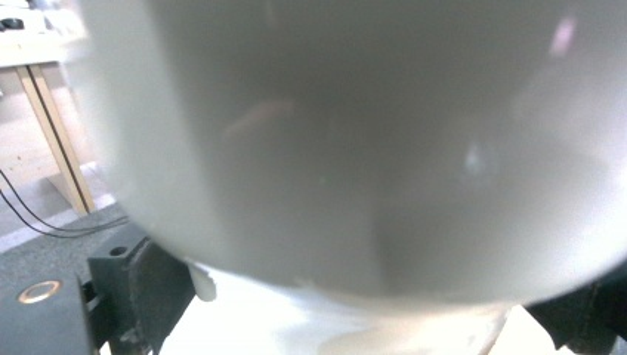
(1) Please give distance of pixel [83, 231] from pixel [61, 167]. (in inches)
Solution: Roughly 11.1 in
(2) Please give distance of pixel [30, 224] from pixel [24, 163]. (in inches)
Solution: Roughly 11.1 in
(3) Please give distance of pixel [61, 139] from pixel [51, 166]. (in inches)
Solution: Roughly 4.8 in
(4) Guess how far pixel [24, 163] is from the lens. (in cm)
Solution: Roughly 120.6 cm
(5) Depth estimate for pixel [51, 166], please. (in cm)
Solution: Roughly 127.5 cm
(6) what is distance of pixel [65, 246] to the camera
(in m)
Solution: Roughly 1.282 m
